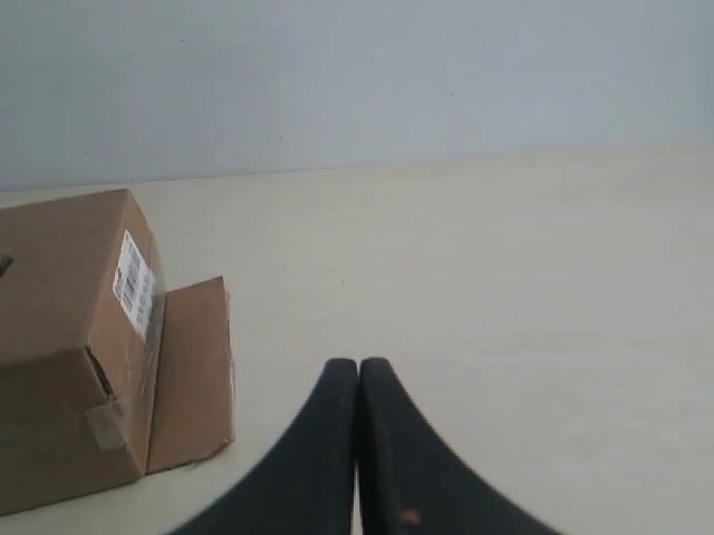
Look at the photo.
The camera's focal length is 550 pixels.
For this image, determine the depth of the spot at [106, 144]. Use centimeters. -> 69.4 centimeters
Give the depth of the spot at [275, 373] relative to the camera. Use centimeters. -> 40.1 centimeters
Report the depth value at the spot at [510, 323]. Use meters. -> 0.426 meters
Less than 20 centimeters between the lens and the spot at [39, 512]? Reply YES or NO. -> NO
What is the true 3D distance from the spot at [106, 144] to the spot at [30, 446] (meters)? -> 0.480 meters
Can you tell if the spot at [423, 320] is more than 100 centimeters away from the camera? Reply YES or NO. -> NO
